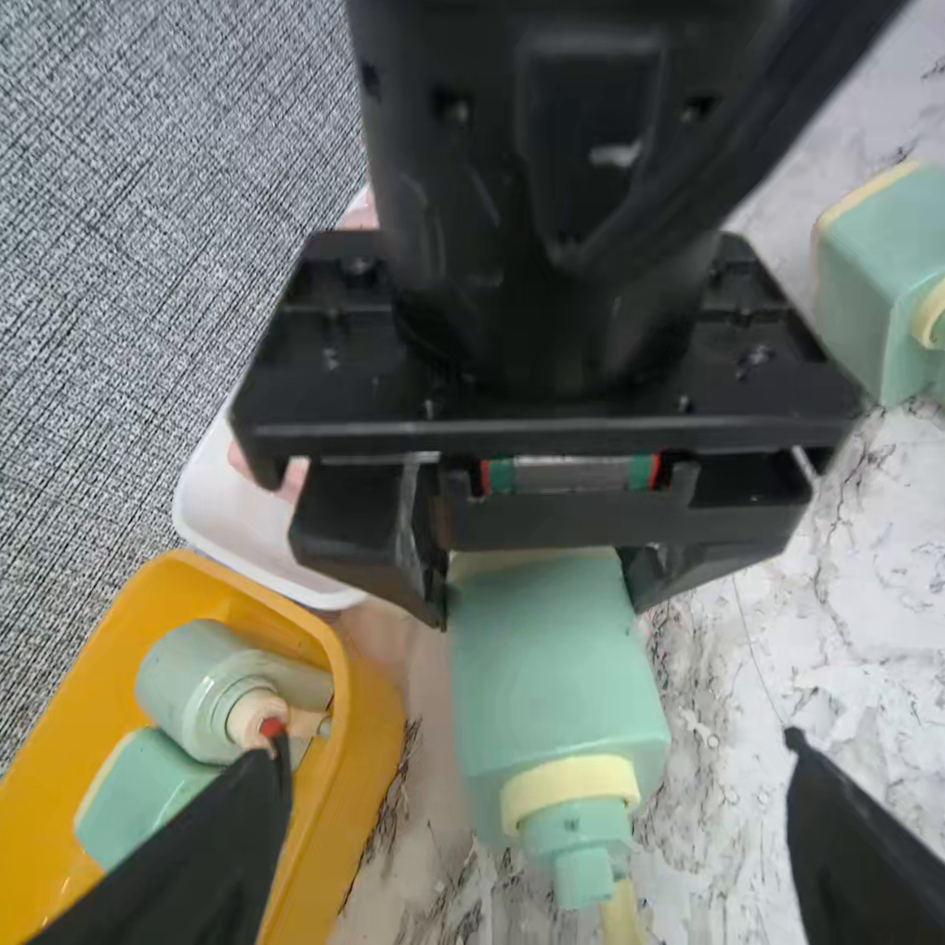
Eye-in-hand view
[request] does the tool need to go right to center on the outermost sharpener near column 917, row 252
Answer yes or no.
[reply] yes
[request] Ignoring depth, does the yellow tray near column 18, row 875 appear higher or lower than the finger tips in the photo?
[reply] The yellow tray near column 18, row 875 is lower in the photo.
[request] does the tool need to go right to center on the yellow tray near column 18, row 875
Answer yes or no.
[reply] no
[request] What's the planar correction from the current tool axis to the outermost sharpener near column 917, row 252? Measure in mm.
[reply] Move 156 millimetres to the right and 62 millimetres up.
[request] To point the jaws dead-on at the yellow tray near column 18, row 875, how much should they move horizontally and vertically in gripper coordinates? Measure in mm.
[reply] The alignment correction needed for the yellow tray near column 18, row 875 in the tool frame is 319 millimetres to the left and 283 millimetres down.
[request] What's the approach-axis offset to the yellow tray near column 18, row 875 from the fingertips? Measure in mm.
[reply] The yellow tray near column 18, row 875 is 135 millimetres ahead.
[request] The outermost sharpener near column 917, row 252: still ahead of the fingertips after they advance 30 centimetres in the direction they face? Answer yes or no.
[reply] no
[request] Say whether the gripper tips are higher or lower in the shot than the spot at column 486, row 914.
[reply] The gripper tips are higher in the shot.
